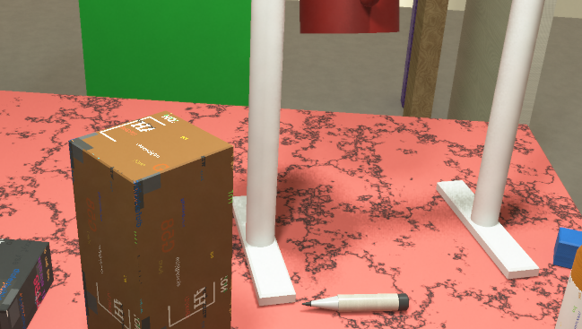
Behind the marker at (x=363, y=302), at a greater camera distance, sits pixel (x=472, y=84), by 56.4 inches.
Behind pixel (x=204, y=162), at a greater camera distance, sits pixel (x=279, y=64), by 6.1 inches.
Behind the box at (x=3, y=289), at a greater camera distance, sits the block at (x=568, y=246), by 4.5 inches.
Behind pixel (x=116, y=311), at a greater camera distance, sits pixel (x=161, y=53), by 40.3 inches.
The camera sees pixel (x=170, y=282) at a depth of 16.7 inches.
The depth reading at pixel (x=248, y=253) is 24.7 inches.
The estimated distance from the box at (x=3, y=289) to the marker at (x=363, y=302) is 10.8 inches.
